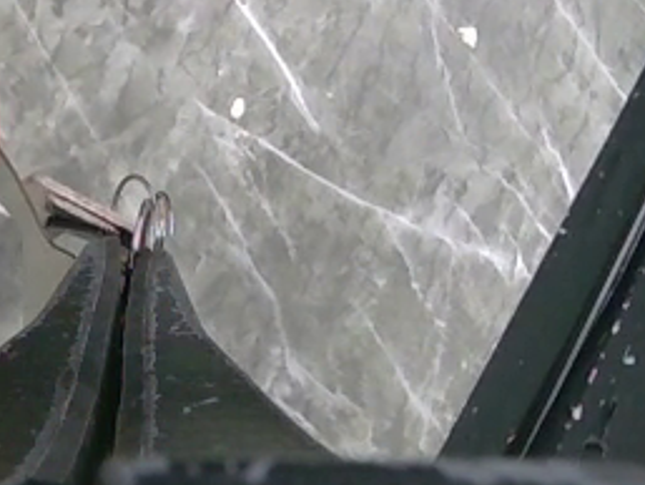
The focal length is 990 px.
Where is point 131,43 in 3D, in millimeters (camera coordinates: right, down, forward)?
(-72, -75, 363)

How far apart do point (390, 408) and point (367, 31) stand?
0.147 metres

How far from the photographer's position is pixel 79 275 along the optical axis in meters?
0.126

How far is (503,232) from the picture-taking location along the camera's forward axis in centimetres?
40.5

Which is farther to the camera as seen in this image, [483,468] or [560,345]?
[560,345]

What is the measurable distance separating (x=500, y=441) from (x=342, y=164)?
0.120 metres

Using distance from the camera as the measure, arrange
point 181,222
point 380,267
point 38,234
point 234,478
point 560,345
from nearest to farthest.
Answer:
1. point 234,478
2. point 38,234
3. point 181,222
4. point 380,267
5. point 560,345

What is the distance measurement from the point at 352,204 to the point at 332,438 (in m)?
0.087

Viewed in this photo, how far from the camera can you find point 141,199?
1.164ft

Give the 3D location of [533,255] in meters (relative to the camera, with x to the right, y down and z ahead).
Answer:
(0.082, 0.004, 0.408)

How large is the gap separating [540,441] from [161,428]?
0.334 meters

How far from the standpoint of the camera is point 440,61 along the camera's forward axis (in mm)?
409

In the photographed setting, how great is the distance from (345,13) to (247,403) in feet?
1.070

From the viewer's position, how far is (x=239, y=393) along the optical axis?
9.2 centimetres

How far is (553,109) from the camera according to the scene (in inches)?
16.66

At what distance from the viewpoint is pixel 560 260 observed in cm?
41.5

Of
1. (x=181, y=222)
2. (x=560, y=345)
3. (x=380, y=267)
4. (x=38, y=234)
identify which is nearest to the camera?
(x=38, y=234)

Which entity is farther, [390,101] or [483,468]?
[390,101]

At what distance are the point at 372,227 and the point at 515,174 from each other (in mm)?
68

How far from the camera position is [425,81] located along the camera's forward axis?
40.4 cm

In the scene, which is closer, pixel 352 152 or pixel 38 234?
pixel 38 234

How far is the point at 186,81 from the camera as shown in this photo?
0.368 m

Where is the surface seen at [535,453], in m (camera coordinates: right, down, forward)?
(0.079, 0.078, 0.395)
